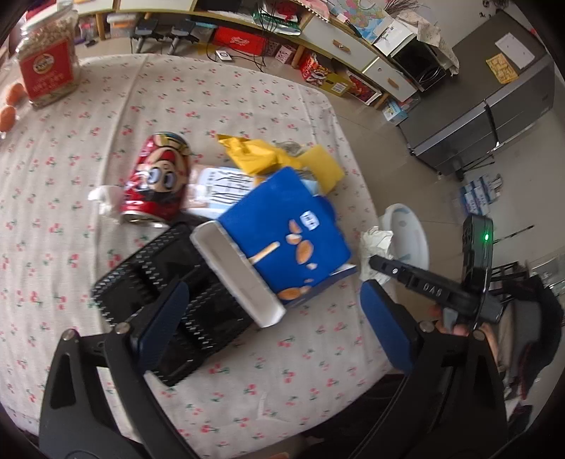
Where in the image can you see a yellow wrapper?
(254, 156)

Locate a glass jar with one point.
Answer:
(45, 74)

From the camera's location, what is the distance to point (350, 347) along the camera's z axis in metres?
0.24

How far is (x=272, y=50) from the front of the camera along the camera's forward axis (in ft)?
3.16

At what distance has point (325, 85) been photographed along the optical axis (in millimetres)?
1071

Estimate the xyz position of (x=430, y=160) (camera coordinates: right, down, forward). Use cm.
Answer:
(134.8, -52.8, 145.6)

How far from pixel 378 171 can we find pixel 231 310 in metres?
1.12

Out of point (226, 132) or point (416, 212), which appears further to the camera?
point (416, 212)

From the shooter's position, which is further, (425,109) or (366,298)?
(425,109)

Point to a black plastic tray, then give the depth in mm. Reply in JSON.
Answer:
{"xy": [149, 276], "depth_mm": 140}

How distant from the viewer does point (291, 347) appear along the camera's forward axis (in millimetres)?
212

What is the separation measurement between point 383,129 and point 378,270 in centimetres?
146.7

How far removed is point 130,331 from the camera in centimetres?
6.4

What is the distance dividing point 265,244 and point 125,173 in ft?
0.56

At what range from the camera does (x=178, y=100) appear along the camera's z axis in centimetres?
25.1

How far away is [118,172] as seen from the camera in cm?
18.6

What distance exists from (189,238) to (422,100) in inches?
75.57

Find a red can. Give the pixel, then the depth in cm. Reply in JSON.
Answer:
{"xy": [159, 176], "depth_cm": 16.3}

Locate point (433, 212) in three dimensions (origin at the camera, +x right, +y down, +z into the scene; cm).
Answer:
(120.6, -7.4, 131.7)

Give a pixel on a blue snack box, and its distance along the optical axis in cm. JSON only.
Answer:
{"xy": [289, 226], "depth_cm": 16.2}

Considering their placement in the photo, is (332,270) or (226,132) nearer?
(332,270)

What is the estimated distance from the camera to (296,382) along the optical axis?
197 millimetres
